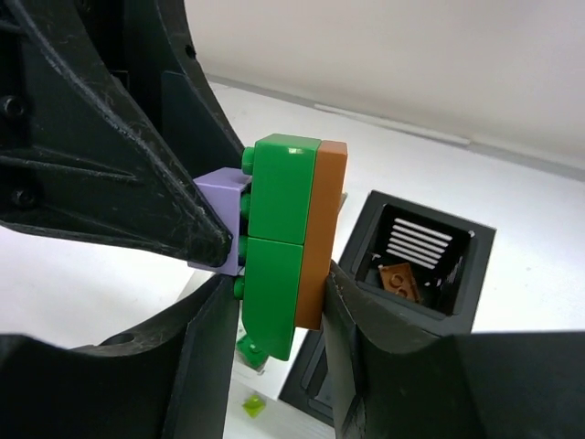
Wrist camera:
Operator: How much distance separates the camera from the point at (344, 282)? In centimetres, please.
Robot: ~12 cm.
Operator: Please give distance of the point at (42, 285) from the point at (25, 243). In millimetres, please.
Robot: ~80 mm.
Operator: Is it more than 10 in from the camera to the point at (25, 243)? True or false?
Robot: True.
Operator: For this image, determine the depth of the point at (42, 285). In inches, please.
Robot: ~18 in.
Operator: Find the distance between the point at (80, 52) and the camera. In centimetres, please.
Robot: ~10 cm.
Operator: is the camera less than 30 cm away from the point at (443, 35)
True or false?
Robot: False.
